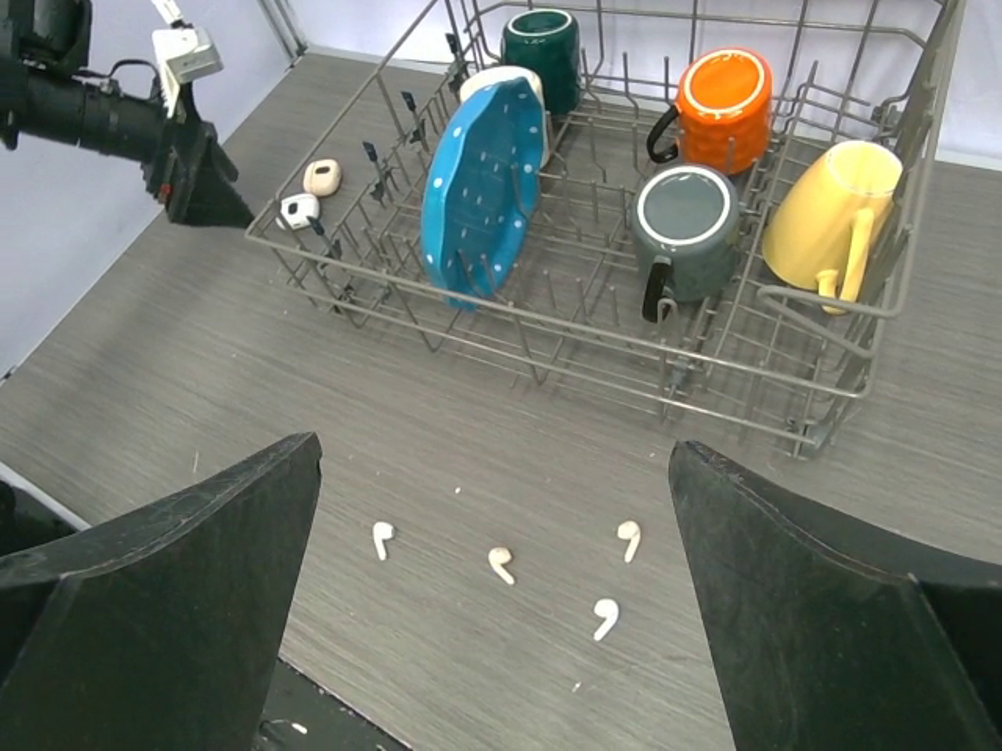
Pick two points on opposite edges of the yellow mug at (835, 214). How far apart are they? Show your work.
Actual size ≈ 7.5 cm
Edge pixels: (787, 196), (879, 231)
Size in pixels = √((879 - 787)² + (231 - 196)²) = 98 px
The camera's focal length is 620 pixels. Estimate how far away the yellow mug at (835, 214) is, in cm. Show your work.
Distance from the camera = focal length · actual size / size in pixels = 620 · 7.5 / 98 = 47.4 cm
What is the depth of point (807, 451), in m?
0.500
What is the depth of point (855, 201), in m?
0.439
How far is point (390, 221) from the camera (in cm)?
70.8
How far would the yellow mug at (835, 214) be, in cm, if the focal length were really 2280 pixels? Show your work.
Distance from the camera = focal length · actual size / size in pixels = 2280 · 7.5 / 98 = 174.5 cm
